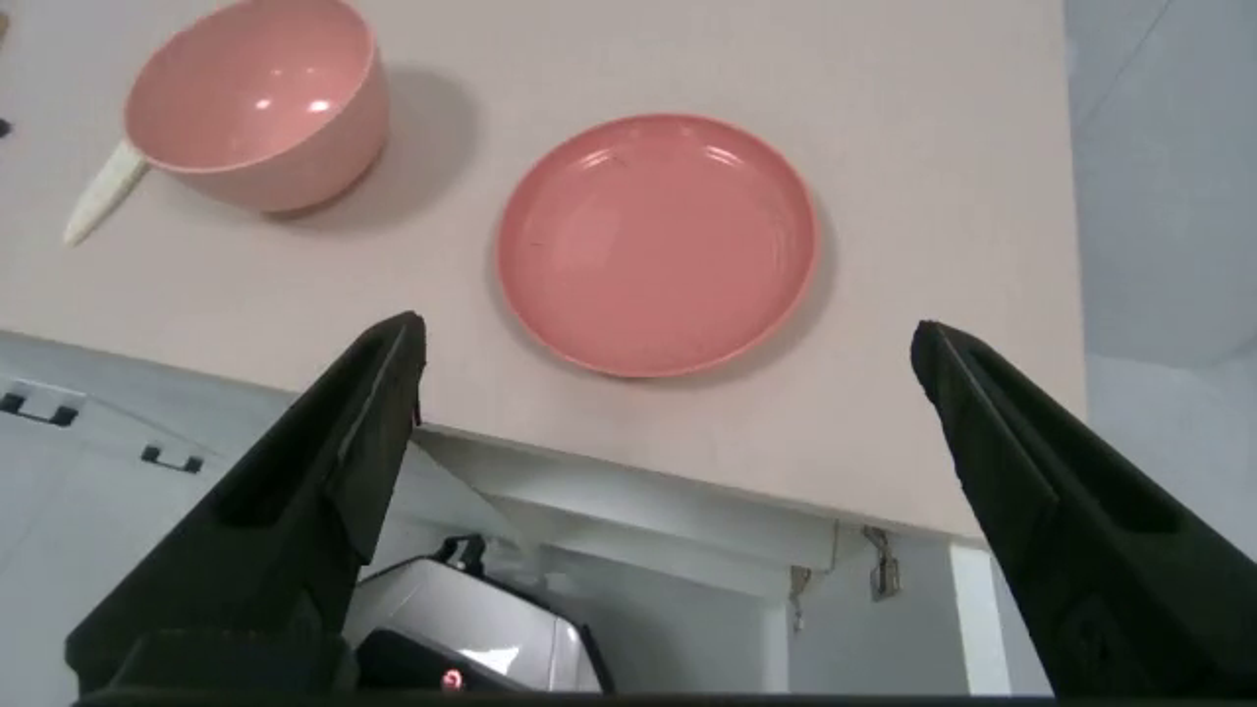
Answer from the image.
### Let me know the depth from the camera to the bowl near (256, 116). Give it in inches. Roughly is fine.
That's 16 inches.

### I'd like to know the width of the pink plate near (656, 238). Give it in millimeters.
Close to 170 millimeters.

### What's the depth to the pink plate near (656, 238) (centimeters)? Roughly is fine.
That's 36 centimeters.

